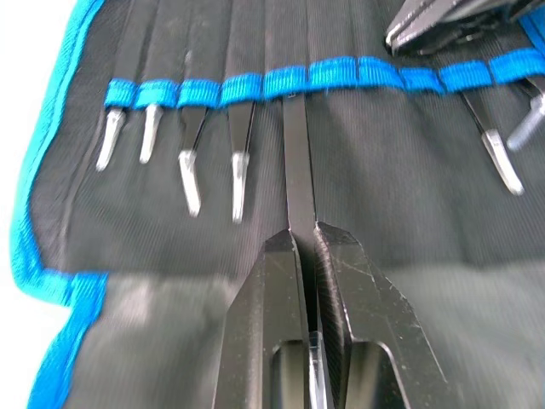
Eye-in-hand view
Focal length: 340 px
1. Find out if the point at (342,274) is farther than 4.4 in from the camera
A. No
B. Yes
A
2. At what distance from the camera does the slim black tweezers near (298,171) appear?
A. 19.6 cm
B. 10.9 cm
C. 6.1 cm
B
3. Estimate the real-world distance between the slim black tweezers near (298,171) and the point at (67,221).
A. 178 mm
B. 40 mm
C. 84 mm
C
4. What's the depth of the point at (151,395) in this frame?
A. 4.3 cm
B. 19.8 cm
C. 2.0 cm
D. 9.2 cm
D
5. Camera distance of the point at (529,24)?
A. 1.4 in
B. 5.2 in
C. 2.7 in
B
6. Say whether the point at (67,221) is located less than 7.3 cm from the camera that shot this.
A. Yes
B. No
B
